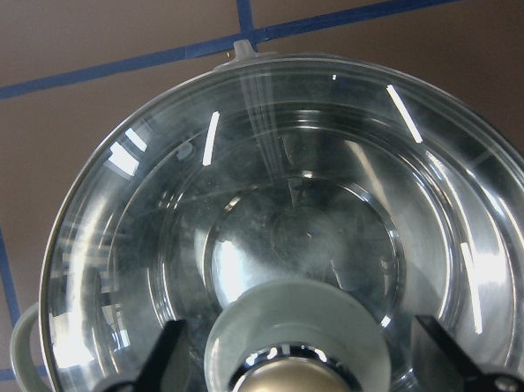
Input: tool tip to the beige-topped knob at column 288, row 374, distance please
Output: Roughly 3.8 cm.
